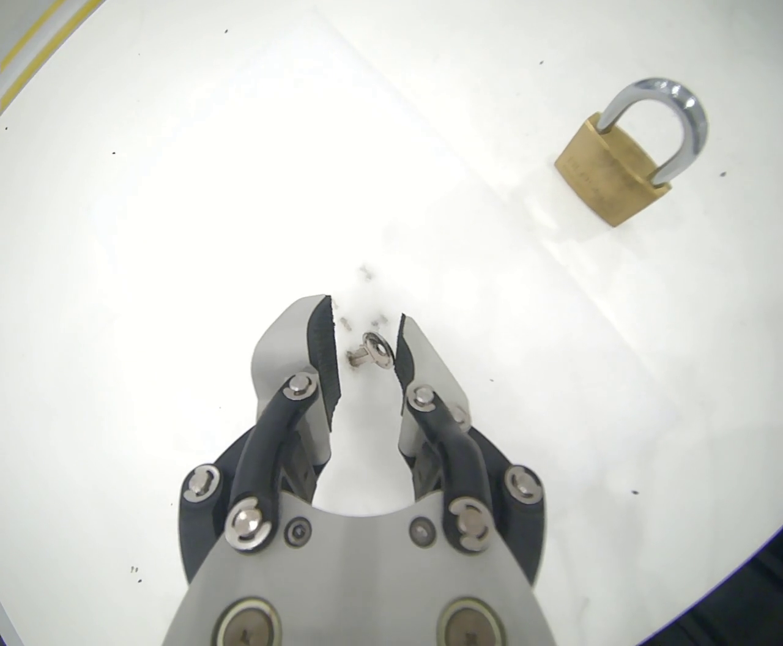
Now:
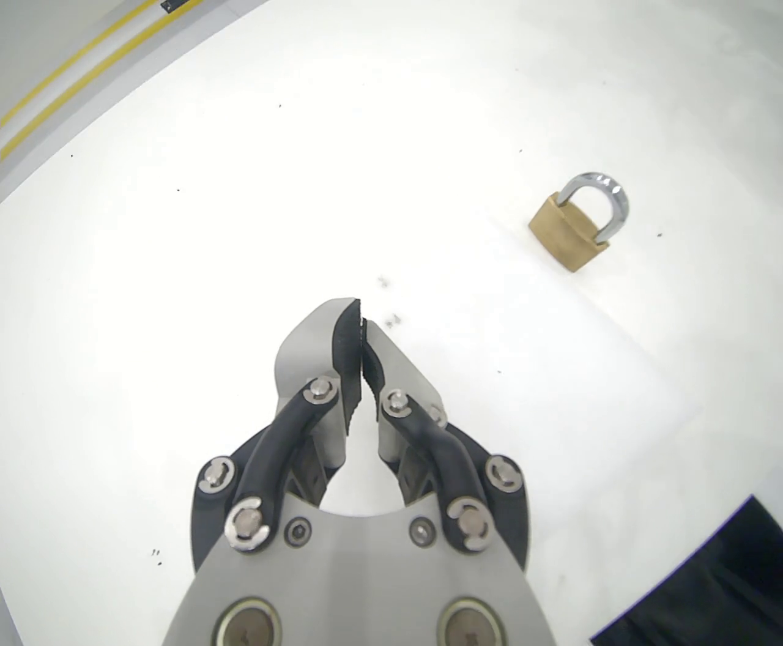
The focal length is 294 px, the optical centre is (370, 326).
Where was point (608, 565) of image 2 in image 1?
[639, 583]
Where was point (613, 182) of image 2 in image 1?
[684, 91]
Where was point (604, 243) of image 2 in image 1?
[664, 186]
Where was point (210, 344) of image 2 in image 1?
[164, 339]
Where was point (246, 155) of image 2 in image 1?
[188, 99]
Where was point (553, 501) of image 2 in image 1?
[578, 517]
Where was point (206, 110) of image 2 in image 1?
[142, 50]
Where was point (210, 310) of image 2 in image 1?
[160, 299]
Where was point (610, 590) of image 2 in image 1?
[638, 609]
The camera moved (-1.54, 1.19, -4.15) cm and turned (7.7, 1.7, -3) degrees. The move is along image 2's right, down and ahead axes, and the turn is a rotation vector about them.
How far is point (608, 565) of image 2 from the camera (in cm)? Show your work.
Match in image 1: (639, 583)
Lens distortion: too large to triangulate
Estimated depth: about 15.4 cm
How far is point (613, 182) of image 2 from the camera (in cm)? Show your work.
Match in image 1: (684, 91)
Lens distortion: too large to triangulate
Estimated depth: about 13.7 cm
